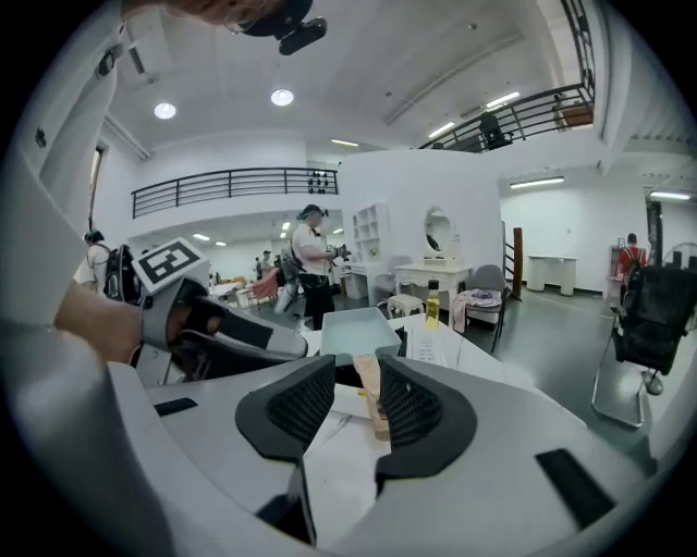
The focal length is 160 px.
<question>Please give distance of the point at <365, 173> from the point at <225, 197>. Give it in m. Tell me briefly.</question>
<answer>The 3D distance between the point at <365, 173> and the point at <225, 197> comes to 3.5 metres.</answer>
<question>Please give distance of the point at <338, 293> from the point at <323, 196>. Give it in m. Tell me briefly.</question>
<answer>The 3D distance between the point at <338, 293> and the point at <323, 196> comes to 2.8 metres.</answer>
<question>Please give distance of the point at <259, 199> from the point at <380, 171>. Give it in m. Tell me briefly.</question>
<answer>The 3D distance between the point at <259, 199> and the point at <380, 171> comes to 3.1 metres.</answer>
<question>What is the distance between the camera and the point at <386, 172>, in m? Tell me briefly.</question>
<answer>From the lens, the point at <386, 172> is about 2.7 metres away.</answer>
